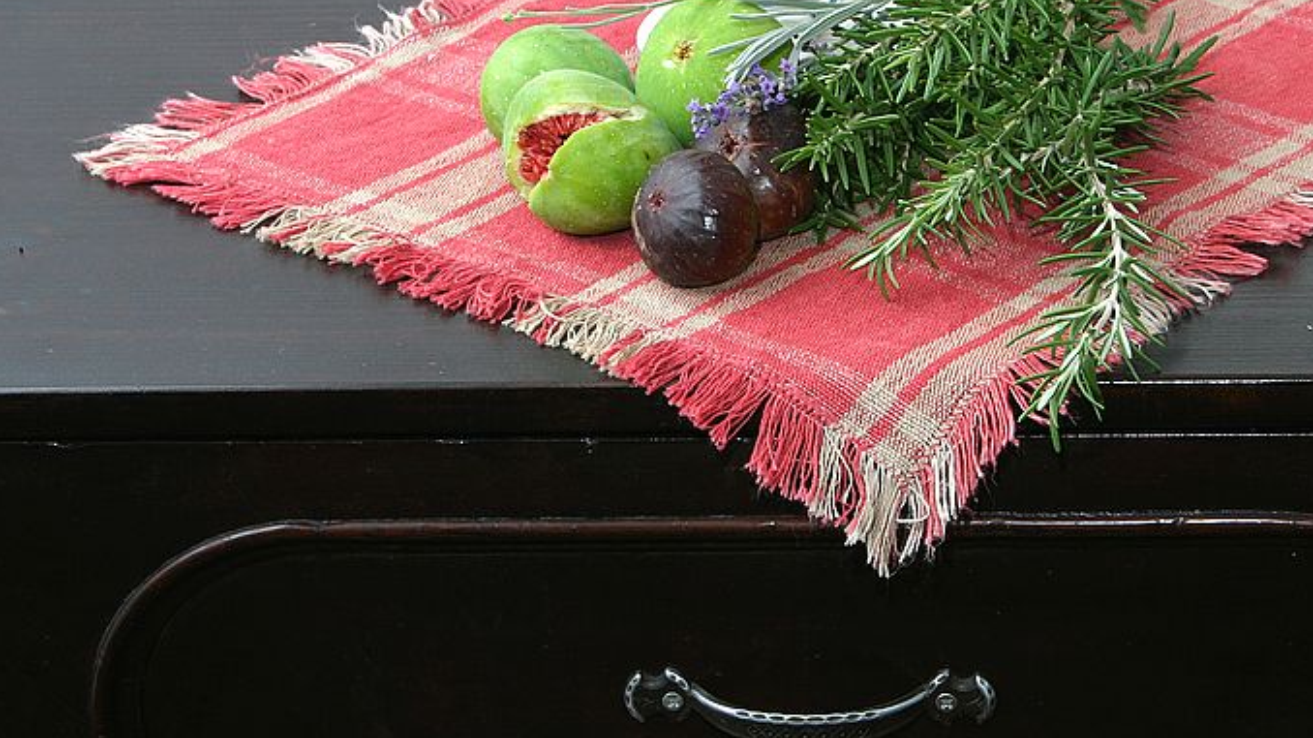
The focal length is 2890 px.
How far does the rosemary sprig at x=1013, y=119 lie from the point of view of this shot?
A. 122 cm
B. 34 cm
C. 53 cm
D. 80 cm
D.
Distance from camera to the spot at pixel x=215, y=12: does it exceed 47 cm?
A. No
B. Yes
B.
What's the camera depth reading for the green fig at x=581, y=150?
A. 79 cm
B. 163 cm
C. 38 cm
A.
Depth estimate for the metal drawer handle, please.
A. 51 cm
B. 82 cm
B.
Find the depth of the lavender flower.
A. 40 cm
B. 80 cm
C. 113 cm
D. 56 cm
B.
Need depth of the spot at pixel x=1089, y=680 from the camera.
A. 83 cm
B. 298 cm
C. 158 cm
A.
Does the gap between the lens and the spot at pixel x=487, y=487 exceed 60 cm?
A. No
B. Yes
B.
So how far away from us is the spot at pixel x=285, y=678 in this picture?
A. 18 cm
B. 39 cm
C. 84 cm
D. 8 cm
C.
